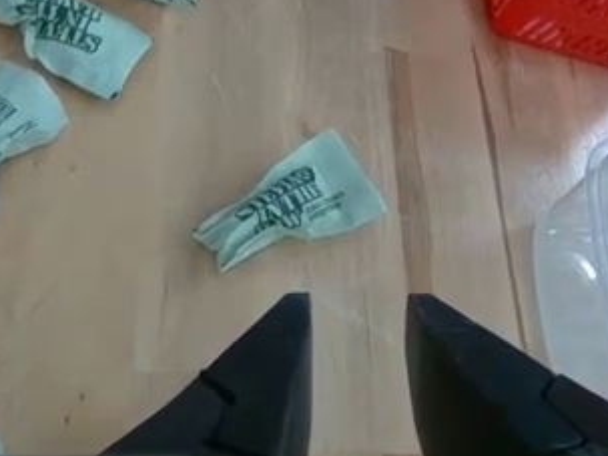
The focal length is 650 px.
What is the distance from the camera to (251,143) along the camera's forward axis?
0.220m

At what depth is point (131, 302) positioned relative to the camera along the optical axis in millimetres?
184

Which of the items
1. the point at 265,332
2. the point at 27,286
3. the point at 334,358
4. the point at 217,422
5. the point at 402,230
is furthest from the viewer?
the point at 402,230

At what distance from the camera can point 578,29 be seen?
0.278 meters

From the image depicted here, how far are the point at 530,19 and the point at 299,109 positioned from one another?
11.5cm

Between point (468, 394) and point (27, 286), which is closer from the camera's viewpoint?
point (468, 394)

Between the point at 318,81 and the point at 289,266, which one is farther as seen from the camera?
the point at 318,81

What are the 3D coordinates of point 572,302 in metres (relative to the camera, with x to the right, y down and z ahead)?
(0.100, 0.028, 0.243)

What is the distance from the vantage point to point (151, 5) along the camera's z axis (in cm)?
22.8

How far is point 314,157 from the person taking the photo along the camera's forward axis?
8.46 inches

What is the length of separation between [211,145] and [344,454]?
104 millimetres

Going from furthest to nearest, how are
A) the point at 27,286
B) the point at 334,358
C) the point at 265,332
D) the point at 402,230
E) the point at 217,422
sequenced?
the point at 402,230, the point at 334,358, the point at 27,286, the point at 265,332, the point at 217,422

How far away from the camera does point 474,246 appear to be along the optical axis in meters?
0.237

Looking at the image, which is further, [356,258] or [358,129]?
[358,129]

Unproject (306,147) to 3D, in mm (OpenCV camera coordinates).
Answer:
(1, -26, 216)

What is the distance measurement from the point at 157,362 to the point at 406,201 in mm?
104

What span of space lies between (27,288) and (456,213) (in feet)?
0.481

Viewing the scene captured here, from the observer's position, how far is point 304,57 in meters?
0.244

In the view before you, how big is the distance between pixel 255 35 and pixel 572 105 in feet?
0.482

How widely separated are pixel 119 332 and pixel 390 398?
0.083 m

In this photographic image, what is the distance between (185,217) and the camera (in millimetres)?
201

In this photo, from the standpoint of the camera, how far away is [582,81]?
299 millimetres

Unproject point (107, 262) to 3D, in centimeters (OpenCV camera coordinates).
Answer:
(-5.6, 1.0, 18.6)
